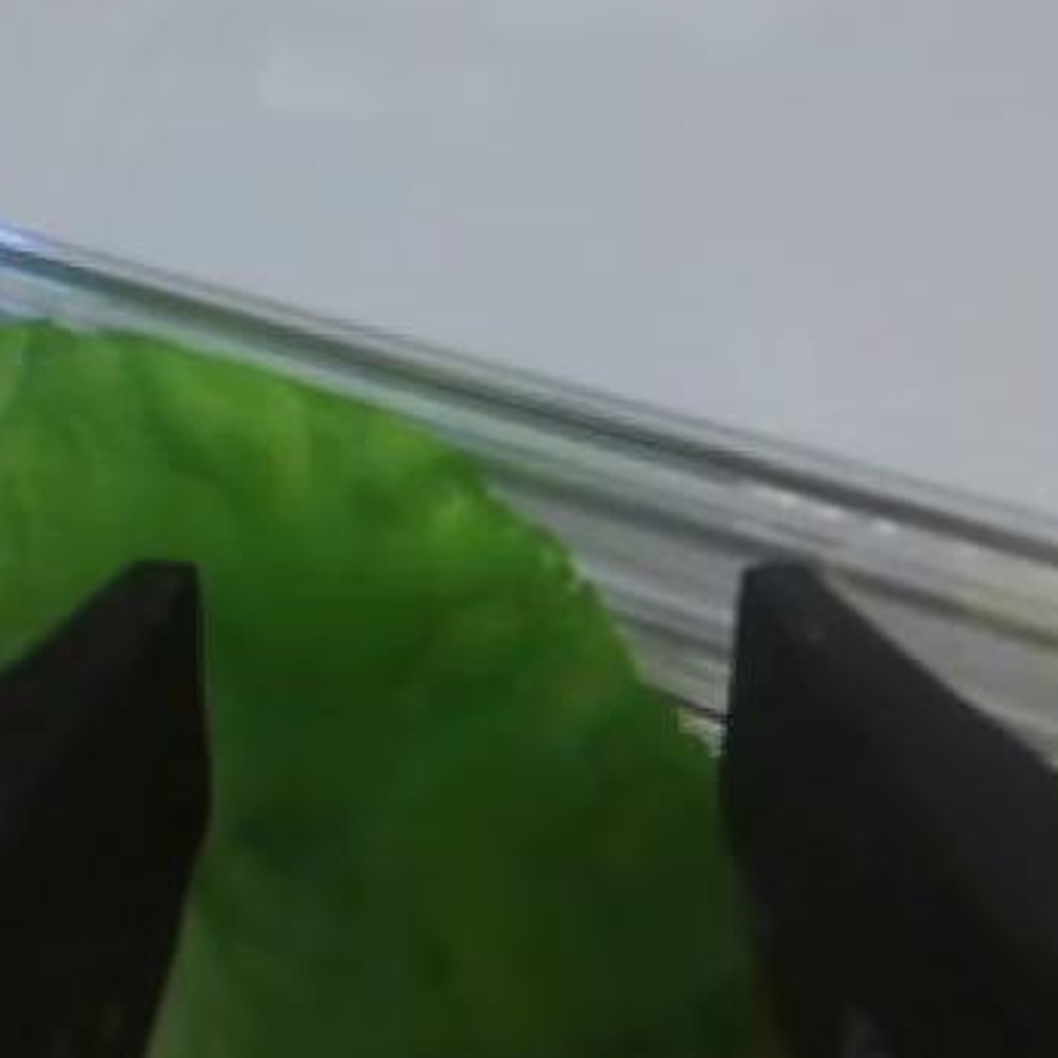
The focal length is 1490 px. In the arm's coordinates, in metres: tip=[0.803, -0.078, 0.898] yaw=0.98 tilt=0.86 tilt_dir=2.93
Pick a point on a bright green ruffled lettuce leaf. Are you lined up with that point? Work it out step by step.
Bright green ruffled lettuce leaf: at (467, 921)
Going straight down, the gripper lands at: (521, 701)
Gap right in the picture ≈ -0.006 m
Gap up in the picture ≈ -0.018 m
Picture right, in the arm's axes = (cos(yaw), sin(yaw)) = (cos(0.98), sin(0.98)) = (0.557, 0.830)
Picture up, in the arm's axes = (-sin(yaw), cos(yaw)) = (-0.830, 0.557)
Move = gap right × picture right + gap up × picture up = -0.006 × (0.557, 0.830) + (-0.018) × (-0.830, 0.557) = (0.012, -0.015) m
Target = tip + move = (0.803, -0.078) + (0.012, -0.015) = (0.815, -0.093) m
Distance to move = √(0.012² + (-0.015)²) = 0.019 m
Lined up (within 0.02 m)? 0.019 < 0.02, so yes
